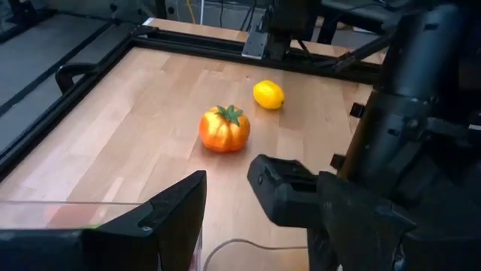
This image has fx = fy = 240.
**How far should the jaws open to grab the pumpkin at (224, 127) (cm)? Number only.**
7.9

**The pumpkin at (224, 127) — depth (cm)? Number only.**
36.6

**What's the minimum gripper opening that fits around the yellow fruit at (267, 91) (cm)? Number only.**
5.8

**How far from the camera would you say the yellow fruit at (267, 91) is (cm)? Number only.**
45.9

